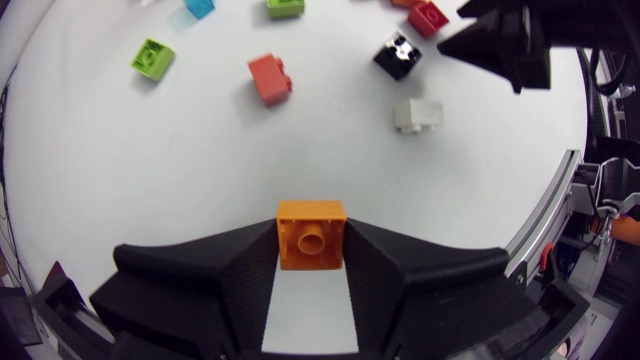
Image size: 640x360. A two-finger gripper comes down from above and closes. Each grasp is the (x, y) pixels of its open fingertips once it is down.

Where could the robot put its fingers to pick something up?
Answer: [[373, 39], [416, 79]]

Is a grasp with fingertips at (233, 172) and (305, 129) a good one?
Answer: No

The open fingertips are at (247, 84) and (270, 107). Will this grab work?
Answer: No

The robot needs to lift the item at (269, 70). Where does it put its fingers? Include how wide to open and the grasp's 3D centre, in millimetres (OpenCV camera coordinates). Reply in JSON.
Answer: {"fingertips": [[246, 96], [300, 72]], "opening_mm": 47, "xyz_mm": [-29, -62, 170]}

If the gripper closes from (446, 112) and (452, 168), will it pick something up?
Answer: No

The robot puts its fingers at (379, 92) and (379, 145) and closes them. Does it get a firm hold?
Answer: No

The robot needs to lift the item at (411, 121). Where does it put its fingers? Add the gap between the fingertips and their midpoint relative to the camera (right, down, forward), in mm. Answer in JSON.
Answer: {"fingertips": [[411, 95], [413, 145]], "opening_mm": 44, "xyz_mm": [88, -37, 179]}

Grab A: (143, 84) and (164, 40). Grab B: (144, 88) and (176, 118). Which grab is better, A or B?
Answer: A

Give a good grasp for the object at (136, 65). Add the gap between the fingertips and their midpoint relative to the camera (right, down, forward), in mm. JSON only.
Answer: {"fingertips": [[142, 89], [171, 37]], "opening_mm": 57, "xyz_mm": [-146, -95, 162]}

